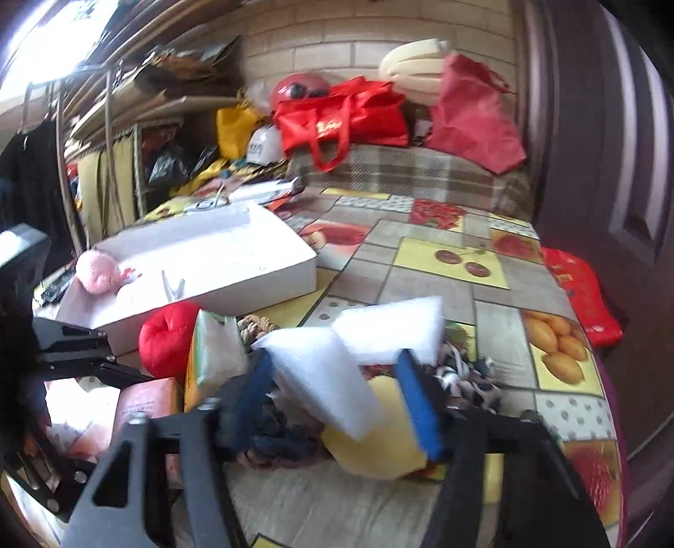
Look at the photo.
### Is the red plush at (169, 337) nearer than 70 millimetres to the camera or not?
Nope

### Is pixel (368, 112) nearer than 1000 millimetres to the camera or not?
Yep

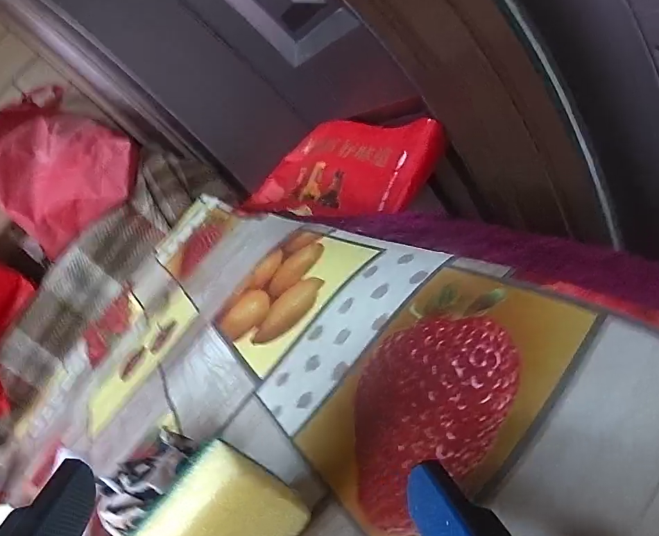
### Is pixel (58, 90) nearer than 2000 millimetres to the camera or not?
Yep

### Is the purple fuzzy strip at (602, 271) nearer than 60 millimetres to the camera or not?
Nope

